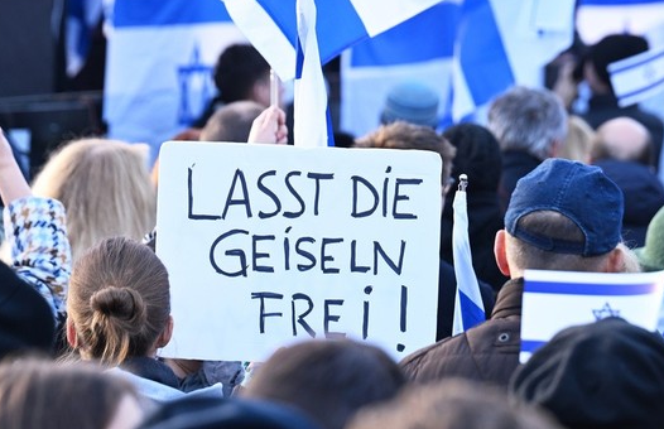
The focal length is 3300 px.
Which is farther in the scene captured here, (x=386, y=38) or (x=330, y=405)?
(x=386, y=38)

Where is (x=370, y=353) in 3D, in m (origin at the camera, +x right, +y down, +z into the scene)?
(0.06, 0.21, 5.08)

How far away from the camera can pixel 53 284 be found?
8.98 metres

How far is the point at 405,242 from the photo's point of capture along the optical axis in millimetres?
8647

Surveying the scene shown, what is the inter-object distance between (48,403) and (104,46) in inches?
735

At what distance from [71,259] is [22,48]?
8134 millimetres

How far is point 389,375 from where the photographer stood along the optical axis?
5.03 m

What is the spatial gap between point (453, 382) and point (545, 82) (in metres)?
19.1

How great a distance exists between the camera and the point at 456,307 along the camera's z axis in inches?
373

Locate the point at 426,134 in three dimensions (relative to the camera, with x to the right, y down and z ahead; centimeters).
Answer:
(31, -27, 1097)

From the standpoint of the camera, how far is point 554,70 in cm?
2293

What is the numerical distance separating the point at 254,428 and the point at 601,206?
3709mm

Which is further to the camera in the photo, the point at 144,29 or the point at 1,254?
the point at 144,29

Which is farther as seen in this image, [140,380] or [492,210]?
[492,210]

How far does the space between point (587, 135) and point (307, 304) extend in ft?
24.1

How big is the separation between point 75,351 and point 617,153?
6.68 m

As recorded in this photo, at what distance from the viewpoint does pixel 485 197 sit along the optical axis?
1189cm

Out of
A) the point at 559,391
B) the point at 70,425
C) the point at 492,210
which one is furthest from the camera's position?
the point at 492,210

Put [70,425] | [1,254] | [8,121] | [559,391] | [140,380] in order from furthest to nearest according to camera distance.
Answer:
[8,121] > [1,254] > [140,380] > [559,391] > [70,425]

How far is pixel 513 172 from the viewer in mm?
13627

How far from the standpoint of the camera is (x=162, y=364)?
8034 millimetres

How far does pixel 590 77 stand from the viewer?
18708 millimetres

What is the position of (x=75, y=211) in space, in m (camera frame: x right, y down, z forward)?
(-0.82, -0.01, 10.57)
